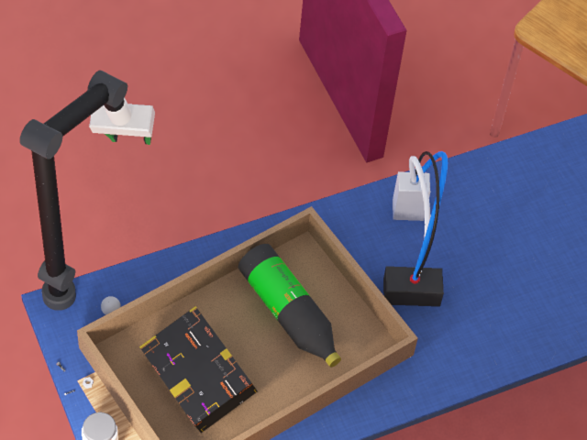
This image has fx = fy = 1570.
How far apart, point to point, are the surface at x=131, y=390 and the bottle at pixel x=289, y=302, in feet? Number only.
1.3

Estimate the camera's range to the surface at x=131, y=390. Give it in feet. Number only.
10.8

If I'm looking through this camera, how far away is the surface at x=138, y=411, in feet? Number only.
10.5

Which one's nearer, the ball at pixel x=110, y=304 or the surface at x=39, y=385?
ball at pixel x=110, y=304

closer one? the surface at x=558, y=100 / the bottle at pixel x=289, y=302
bottle at pixel x=289, y=302

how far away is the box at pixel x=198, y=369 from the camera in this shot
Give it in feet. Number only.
10.7

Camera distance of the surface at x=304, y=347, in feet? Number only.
11.0

